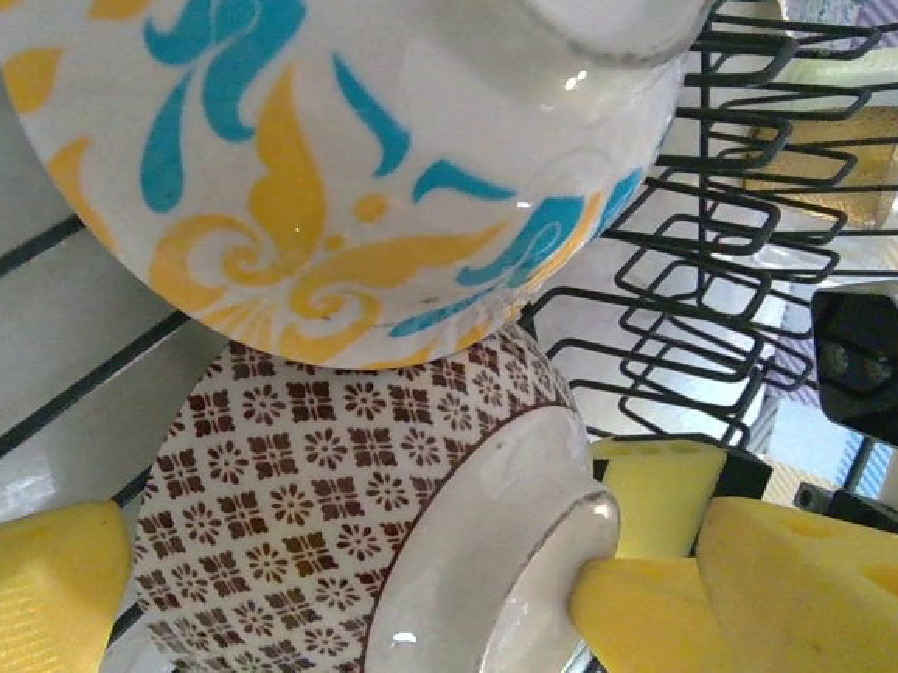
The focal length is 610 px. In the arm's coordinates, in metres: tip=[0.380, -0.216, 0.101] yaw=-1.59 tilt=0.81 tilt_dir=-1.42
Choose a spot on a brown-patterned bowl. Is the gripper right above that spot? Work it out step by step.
Brown-patterned bowl: pixel (393, 521)
Spot straight below the gripper: (412, 533)
Offset right in the picture ≈ -0.002 m
Offset up in the picture ≈ 0.002 m
Picture right, in the arm's axes = (cos(yaw), sin(yaw)) = (cos(-1.59), sin(-1.59)) = (-0.019, -1.000)
Picture up, in the arm's axes = (-sin(yaw), cos(yaw)) = (1.000, -0.019)
Move = offset right · picture right + offset up · picture up = -0.002 · (-0.019, -1.000) + 0.002 · (1.000, -0.019) = (0.002, 0.002) m
New position = tip + move = (0.380, -0.216) + (0.002, 0.002) = (0.382, -0.214) m
Length of the move = √(0.002² + 0.002²) = 0.003 m
Lined up (within 0.02 m)? 0.003 < 0.02, so yes
